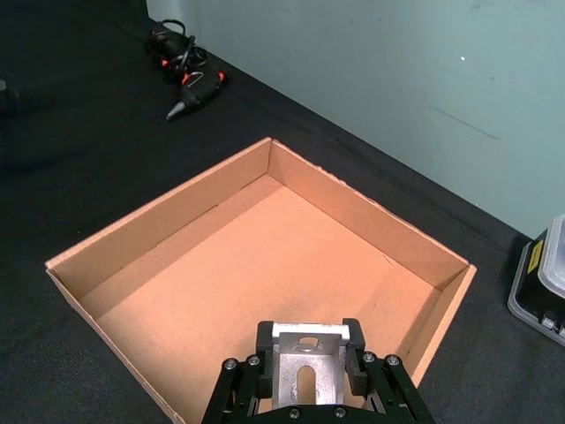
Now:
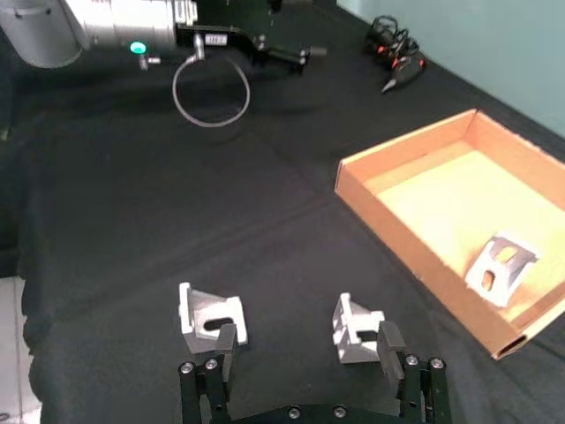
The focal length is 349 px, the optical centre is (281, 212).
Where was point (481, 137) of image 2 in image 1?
[286, 170]
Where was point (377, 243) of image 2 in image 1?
[124, 387]
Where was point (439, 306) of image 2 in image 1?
out of view
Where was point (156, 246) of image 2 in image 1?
out of view
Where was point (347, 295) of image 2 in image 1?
out of view
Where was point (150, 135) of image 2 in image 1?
out of view
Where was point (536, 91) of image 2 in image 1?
[363, 91]
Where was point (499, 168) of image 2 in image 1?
[312, 206]
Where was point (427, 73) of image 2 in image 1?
[231, 87]
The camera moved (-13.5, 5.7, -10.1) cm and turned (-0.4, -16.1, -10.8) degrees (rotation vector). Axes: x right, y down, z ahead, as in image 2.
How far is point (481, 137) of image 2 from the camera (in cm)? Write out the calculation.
In image 1: (286, 170)
Lens distortion: small
Without the rotation = (286, 170) rotated by (0.4, 16.1, 10.8) degrees = (395, 177)
Disparity in x = 395 − 481 = -86 px
Pixels from centre = 395 − 281 = 114 px
Depth = (focal length × move right − pixels from centre × move ahead) ÷ disparity = (349 × (-13.5) − 114 × (-10.1)) ÷ (-86) = (-4711.5 − (-1151.4)) ÷ (-86) = -3560.1 ÷ (-86) = 41.4 cm
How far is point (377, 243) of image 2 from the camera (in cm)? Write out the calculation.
In image 1: (124, 387)
Lens distortion: small
Without the rotation = (124, 387) rotated by (0.4, 16.1, 10.8) degrees = (205, 348)
Disparity in x = 205 − 377 = -172 px
Pixels from centre = 205 − 281 = -76 px
Depth = (focal length × move right − pixels from centre × move ahead) ÷ disparity = (349 × (-13.5) − (-76) × (-10.1)) ÷ (-172) = (-4711.5 − 767.6) ÷ (-172) = -5479.1 ÷ (-172) = 31.9 cm
